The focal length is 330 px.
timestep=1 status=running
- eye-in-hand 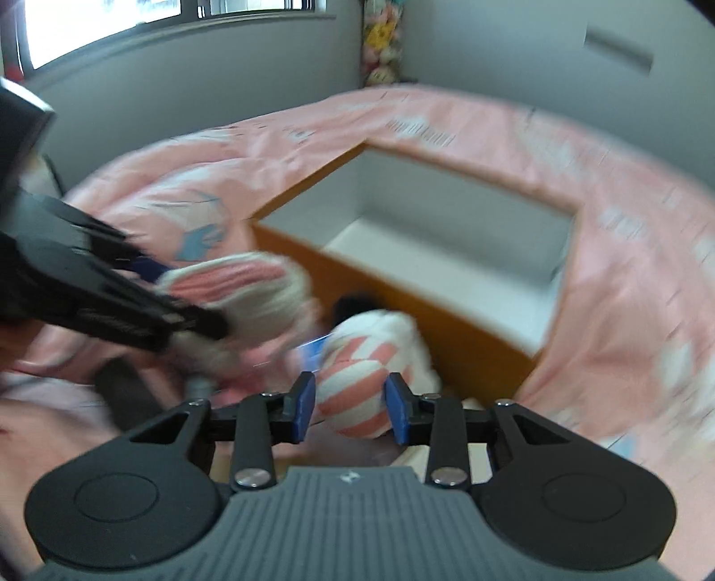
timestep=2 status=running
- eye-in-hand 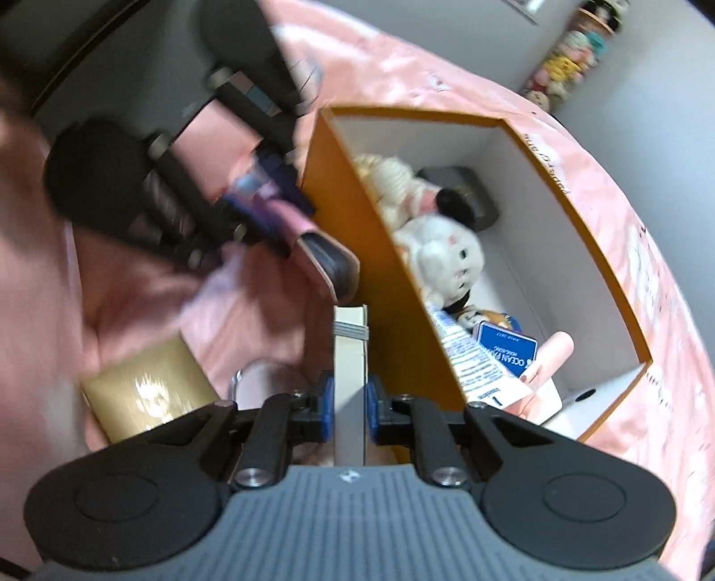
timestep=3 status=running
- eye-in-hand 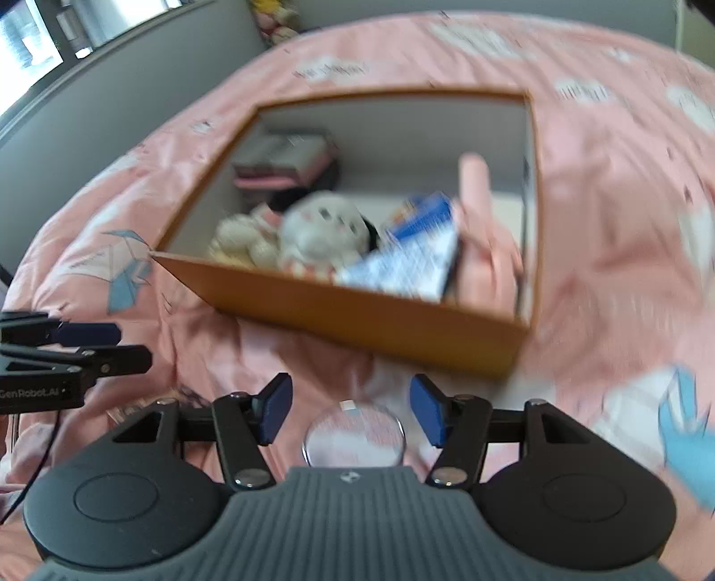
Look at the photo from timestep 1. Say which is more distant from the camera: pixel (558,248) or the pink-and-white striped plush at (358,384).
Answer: Pixel (558,248).
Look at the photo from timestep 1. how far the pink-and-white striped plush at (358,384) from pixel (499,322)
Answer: 28.4 cm.
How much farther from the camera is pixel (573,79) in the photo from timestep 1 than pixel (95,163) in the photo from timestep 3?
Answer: 25.2 cm.
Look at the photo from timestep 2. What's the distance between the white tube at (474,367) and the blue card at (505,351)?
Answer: 5.5 cm.
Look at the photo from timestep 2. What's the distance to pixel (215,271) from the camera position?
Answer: 21.7 cm.
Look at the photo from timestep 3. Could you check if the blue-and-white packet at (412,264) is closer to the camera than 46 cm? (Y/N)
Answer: Y.
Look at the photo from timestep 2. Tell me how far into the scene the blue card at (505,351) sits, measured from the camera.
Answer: 23.1 cm.
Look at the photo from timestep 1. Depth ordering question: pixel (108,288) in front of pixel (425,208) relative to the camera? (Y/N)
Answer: Y.
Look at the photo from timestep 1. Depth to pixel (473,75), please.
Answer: 166.9 cm.
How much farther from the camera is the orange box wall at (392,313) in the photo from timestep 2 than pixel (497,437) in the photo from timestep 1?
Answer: 11.5 cm.
